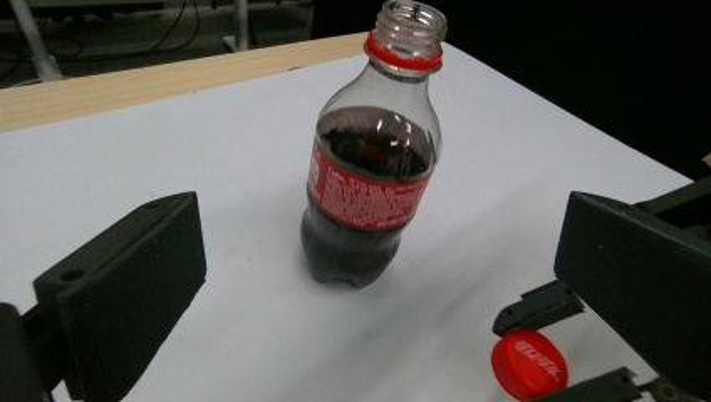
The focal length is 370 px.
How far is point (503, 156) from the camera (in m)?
0.367
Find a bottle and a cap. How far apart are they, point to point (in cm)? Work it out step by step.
Bottle: at (376, 138), depth ≈ 15.5 cm
Cap: at (529, 365), depth ≈ 15.5 cm
Gap in the image plane ≈ 11.8 cm
Depth gap = 15.5 - 15.5 = 0.0 cm
Straight-line distance = √(gap in the image plane² + depth gap²) = √(11.8² + 0.0²) = 11.8 cm
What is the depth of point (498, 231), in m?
0.291
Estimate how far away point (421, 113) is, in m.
0.158
